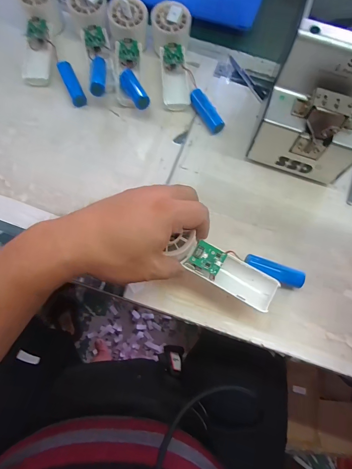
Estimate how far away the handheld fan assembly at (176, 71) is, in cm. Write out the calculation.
Edges: (170, 0), (212, 134)
Actual size ~ 20.5 cm
Size in pixels = sqrt((212 - 170)**2 + (134 - 0)**2) = 140 px
Focal length ~ 280 px
Distance from the camera = focal length * actual size / size in pixels = 280 * 20.5 / 140 = 41.0 cm
